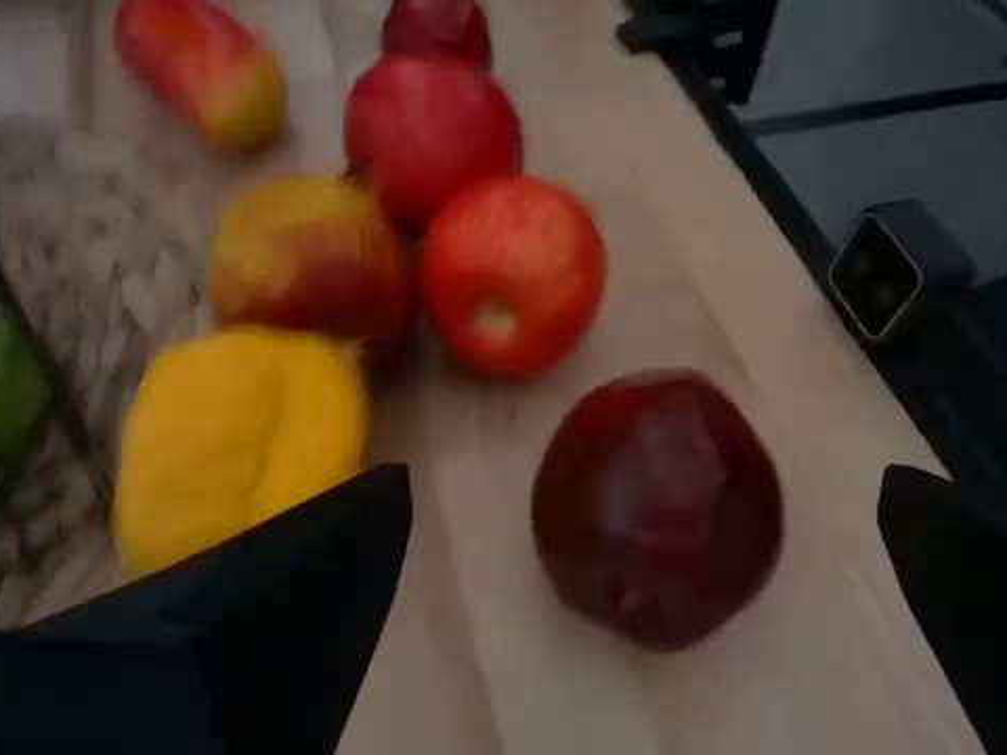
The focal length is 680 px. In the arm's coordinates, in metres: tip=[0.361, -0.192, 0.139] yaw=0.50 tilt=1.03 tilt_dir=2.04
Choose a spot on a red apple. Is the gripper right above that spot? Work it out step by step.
Red apple: at (655, 495)
Spot straight below the gripper: (601, 718)
Gap right in the image: about 0.010 m
Gap up in the image: about 0.040 m
Image right, in the arm's axes = (cos(yaw), sin(yaw)) = (cos(0.50), sin(0.50)) = (0.878, 0.479)
Image up, in the arm's axes = (-sin(yaw), cos(yaw)) = (-0.479, 0.878)
Move = gap right * image right + gap up * image up = 0.010 * (0.878, 0.479) + 0.040 * (-0.479, 0.878) = (-0.010, 0.040) m
New position = tip + move = (0.361, -0.192) + (-0.010, 0.040) = (0.351, -0.152) m
Distance to move = sqrt((-0.010)^2 + 0.040^2) = 0.041 m
Lined up (within 0.02 m)? 0.041 >= 0.02, so no
